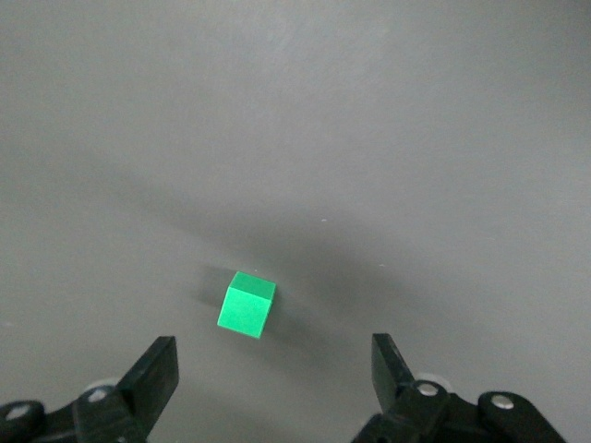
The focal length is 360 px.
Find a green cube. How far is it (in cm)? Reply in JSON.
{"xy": [249, 295], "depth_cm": 27.3}
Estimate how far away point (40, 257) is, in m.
0.309
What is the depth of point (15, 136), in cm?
28.7
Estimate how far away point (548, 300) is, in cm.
30.1
